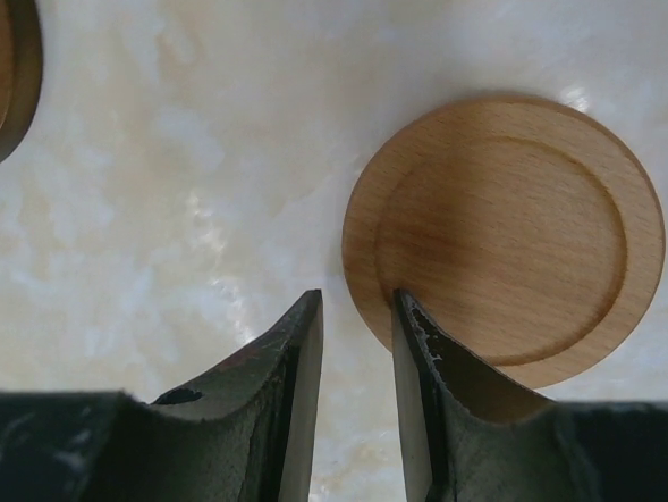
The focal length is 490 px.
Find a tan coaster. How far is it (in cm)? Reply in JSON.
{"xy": [505, 220], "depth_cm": 13.7}
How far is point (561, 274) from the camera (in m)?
0.137
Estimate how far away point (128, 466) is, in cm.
3.4
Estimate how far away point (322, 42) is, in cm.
13.8
